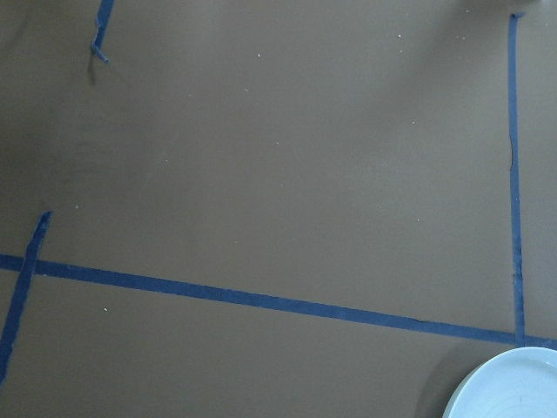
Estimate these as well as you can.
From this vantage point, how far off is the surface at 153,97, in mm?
343 millimeters
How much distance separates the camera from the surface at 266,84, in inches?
14.3 inches
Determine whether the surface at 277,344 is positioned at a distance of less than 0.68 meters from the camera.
Yep
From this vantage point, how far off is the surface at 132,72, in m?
0.345 meters
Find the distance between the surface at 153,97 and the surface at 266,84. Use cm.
9.9 centimeters
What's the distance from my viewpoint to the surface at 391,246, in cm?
34.3 centimeters
